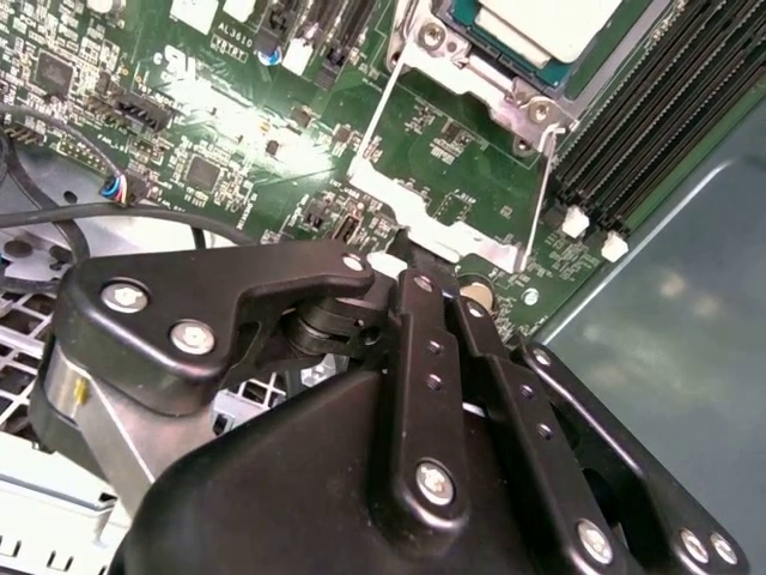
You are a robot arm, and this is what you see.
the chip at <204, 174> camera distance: 18.5 centimetres
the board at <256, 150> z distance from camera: 18.0 centimetres
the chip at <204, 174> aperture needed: 1.1 centimetres
